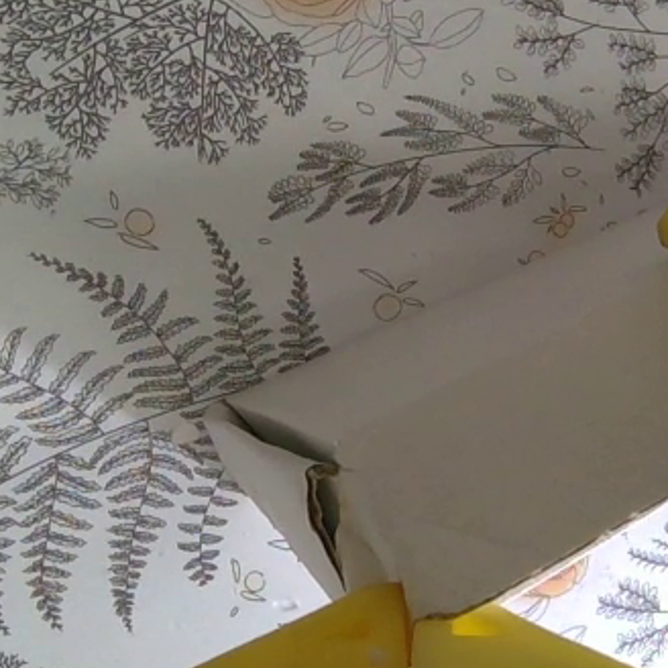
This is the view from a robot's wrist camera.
offset fingertips→the paper box near (467,447), gripper frame, all three axes
[millimetres] No need to be exact. Answer: Right by 7 millimeters; up by 16 millimeters; forward by 15 millimeters.
